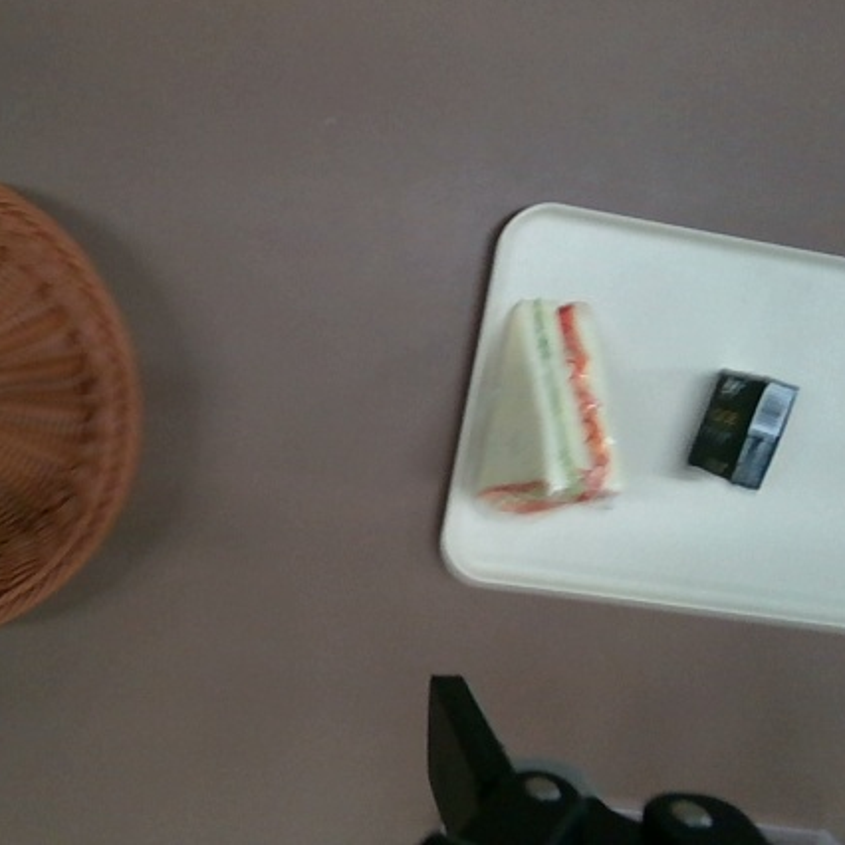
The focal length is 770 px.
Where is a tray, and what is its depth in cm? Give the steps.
Location: (709, 576)
Endpoints: (679, 610), (748, 240)
Apparent span = √((748 - 679)² + (610 - 240)²) = 376 px
Actual span ≈ 26.8 cm
Depth = focal length · actual span / apparent span = 770 · 26.8 / 376 = 54.9 cm
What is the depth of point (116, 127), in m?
0.495
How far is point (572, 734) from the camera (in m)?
0.562
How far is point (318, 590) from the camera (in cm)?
53.7
